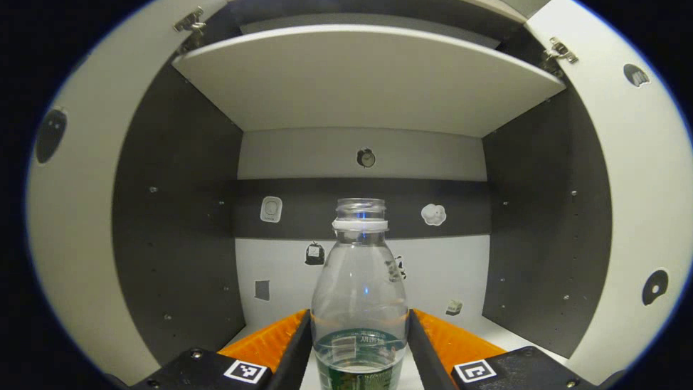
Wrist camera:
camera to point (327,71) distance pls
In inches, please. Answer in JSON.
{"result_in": 9.6}
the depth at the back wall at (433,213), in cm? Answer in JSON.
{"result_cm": 38.1}
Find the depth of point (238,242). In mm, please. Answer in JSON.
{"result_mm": 362}
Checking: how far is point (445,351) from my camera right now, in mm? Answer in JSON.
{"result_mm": 77}
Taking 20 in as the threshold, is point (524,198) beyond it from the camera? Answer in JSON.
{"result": false}
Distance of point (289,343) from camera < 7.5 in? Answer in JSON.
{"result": true}
